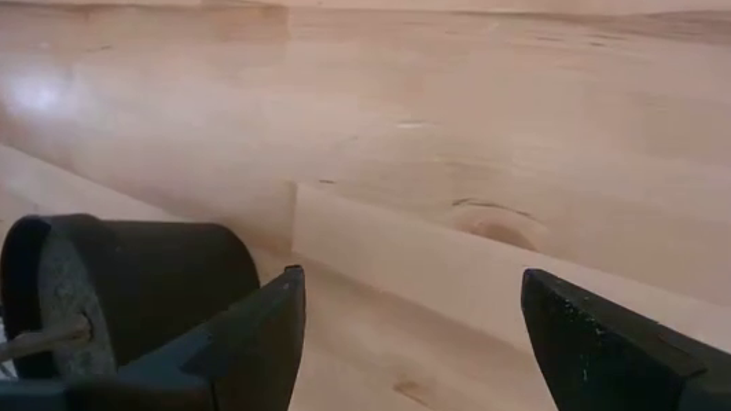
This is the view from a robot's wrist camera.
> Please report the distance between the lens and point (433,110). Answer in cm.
20.2 cm
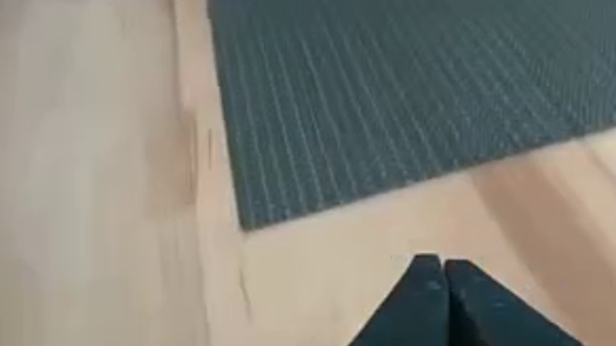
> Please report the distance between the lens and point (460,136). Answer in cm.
29.7 cm
